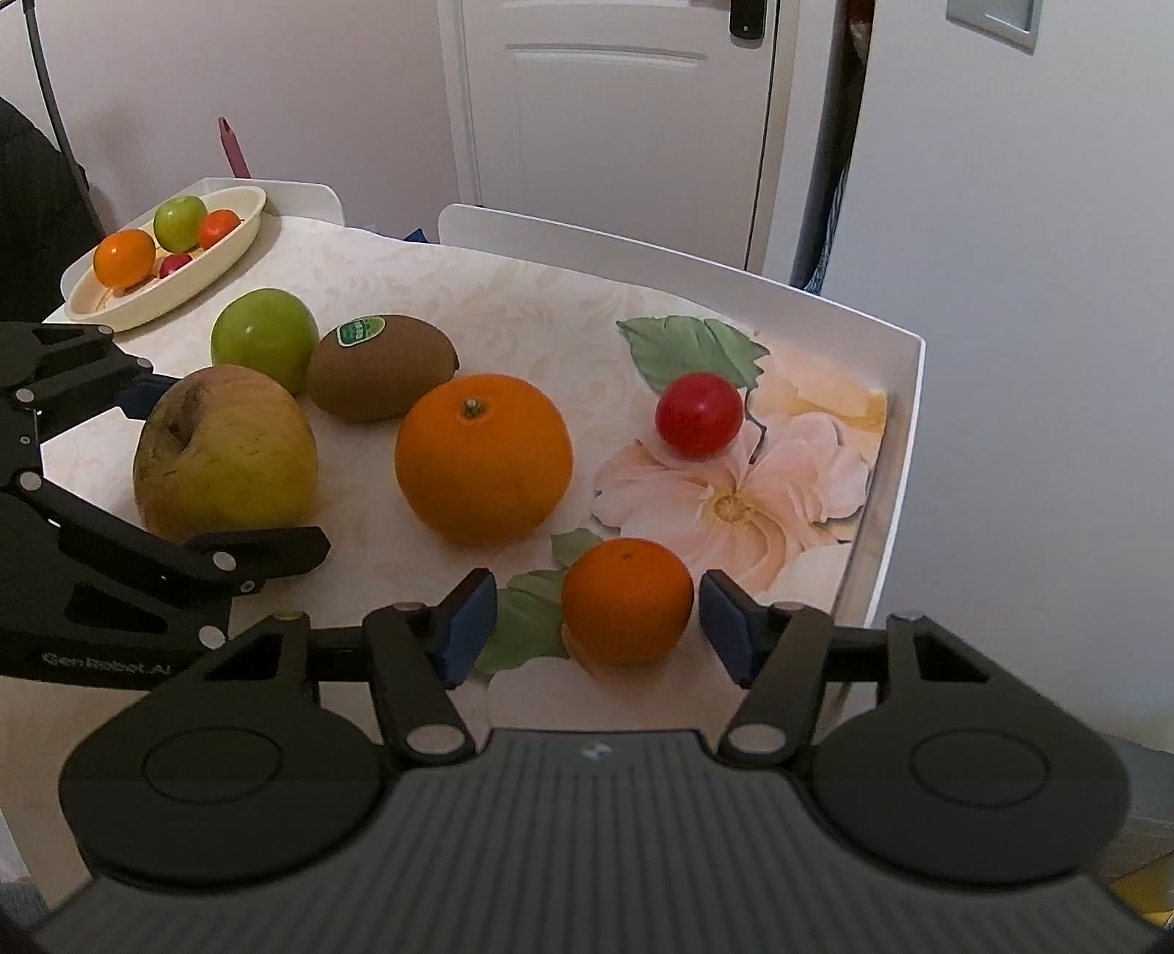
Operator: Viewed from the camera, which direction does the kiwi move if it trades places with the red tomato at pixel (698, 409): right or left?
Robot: right
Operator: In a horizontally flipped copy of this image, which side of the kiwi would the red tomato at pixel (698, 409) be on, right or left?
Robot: left
